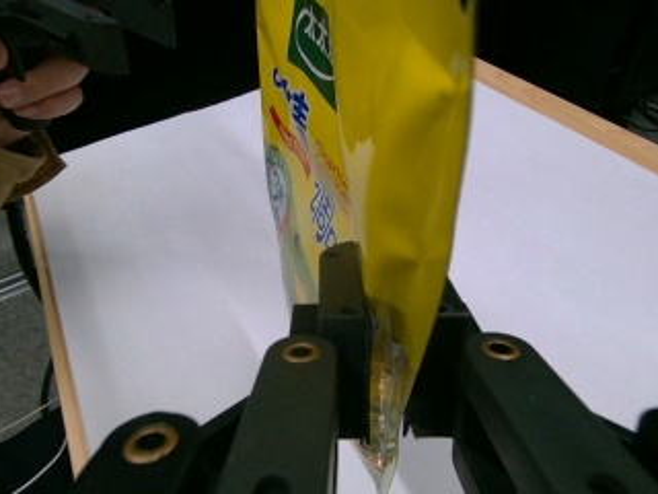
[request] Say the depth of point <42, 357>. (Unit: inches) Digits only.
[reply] 43.6
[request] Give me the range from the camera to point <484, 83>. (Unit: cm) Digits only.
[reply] 56.0
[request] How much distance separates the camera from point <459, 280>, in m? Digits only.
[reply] 0.339
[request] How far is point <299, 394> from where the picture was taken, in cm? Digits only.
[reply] 6.1
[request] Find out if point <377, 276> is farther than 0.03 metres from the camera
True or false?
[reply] true
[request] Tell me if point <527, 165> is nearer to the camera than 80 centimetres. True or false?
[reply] true
